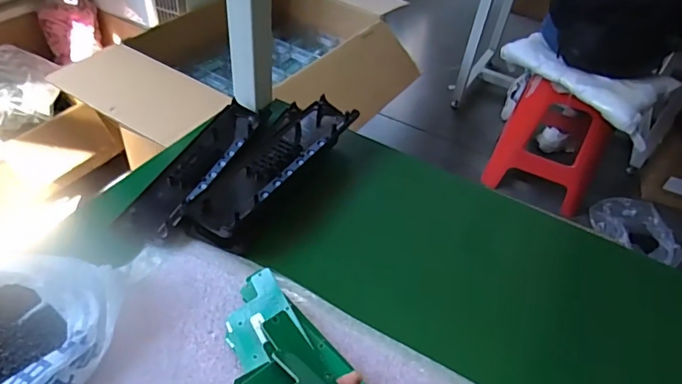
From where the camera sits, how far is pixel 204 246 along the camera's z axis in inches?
18.66

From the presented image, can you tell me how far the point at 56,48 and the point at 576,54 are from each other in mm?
1792

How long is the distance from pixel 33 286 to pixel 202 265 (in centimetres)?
13.7

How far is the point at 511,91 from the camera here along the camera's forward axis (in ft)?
7.048

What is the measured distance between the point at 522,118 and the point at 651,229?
0.543 m

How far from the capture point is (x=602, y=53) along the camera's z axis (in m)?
1.354

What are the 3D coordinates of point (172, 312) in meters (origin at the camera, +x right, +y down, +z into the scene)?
(-0.146, 0.104, 0.409)

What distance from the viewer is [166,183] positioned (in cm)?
53.6

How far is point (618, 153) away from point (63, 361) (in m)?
2.156

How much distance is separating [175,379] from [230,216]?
15.4 cm

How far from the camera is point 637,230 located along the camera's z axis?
1.562 meters

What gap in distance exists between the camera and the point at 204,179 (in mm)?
539

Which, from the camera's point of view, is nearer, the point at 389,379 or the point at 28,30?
the point at 389,379

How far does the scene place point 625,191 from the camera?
1.947 meters

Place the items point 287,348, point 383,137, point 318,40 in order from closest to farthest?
point 287,348
point 318,40
point 383,137

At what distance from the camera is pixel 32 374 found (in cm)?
33.8

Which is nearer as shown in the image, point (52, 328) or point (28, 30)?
point (52, 328)

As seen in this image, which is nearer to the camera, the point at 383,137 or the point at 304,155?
the point at 304,155

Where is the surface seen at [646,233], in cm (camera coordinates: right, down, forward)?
(99.7, 13.7, 153.4)

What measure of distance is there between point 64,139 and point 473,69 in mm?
1829

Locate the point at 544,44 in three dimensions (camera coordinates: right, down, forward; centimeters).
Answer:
(64.0, -46.4, 148.2)

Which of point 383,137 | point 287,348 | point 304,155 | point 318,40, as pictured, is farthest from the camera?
point 383,137

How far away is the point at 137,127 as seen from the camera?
115.0 cm
